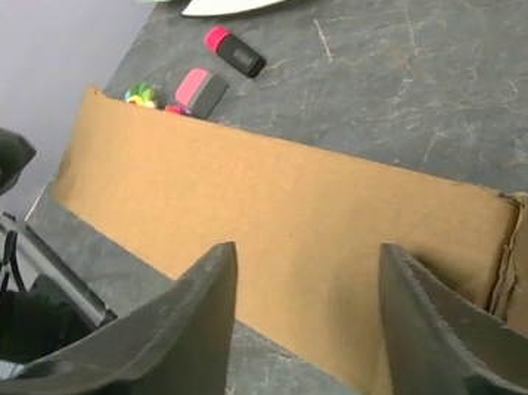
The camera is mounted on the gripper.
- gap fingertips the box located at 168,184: 10.7 cm
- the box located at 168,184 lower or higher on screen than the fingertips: higher
